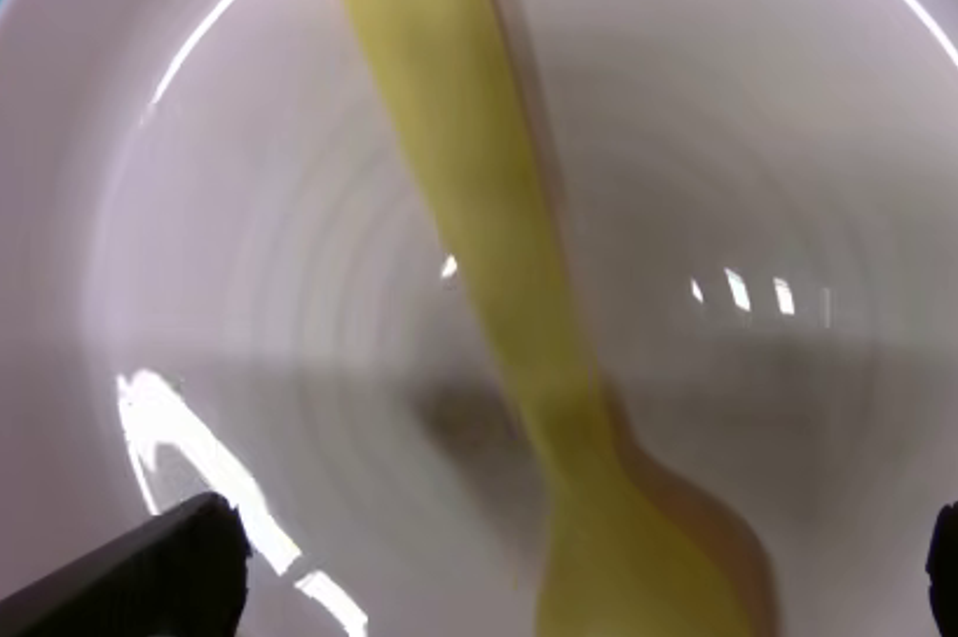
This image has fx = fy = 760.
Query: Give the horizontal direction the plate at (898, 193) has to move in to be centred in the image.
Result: Left.
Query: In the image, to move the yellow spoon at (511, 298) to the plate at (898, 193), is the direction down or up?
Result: Up.
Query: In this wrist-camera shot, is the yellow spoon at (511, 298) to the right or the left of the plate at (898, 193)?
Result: Left.
